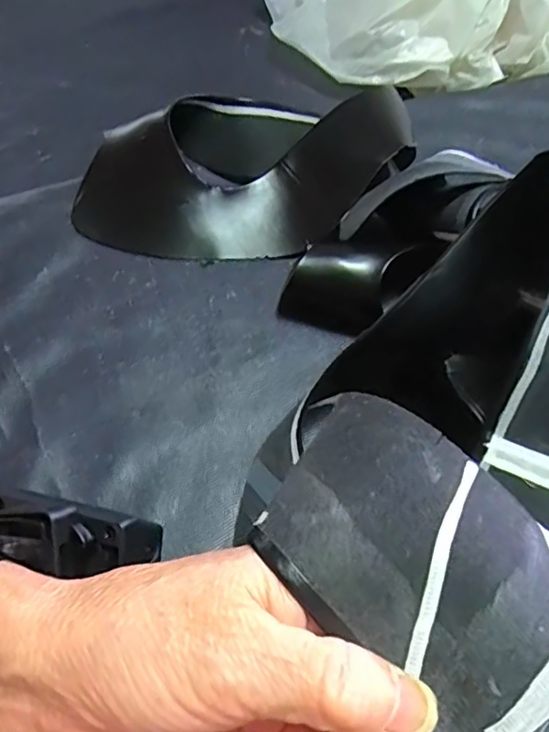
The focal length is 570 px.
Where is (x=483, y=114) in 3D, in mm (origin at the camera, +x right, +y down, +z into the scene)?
(191, -230, 519)

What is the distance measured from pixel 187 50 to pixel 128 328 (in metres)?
0.409

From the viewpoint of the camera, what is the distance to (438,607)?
0.507 ft

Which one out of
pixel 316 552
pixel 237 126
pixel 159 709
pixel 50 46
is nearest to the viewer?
pixel 159 709

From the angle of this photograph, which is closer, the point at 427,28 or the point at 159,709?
the point at 159,709

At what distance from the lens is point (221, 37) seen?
26.11 inches

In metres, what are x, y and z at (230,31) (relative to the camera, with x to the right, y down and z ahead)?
(-0.052, -0.393, 0.668)

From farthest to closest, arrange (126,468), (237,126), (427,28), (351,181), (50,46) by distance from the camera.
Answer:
(50,46) → (427,28) → (237,126) → (351,181) → (126,468)

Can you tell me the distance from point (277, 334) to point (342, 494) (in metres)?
0.244

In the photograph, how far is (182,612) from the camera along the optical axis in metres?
0.148

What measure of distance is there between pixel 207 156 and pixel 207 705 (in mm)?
425

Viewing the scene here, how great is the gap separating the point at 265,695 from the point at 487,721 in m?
0.058

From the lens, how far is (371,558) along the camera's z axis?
0.159 m

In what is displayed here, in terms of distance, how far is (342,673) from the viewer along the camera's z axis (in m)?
0.138

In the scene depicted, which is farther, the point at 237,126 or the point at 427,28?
the point at 427,28

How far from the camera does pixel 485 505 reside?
0.168m

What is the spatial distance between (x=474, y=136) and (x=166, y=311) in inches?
12.53

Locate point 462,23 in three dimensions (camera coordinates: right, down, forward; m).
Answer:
(0.170, -0.310, 0.514)

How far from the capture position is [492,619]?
14.9cm

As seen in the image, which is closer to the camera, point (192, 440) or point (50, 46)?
point (192, 440)

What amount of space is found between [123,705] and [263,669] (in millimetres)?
36

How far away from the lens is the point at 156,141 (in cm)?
45.7

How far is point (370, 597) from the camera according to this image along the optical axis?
15.7 centimetres
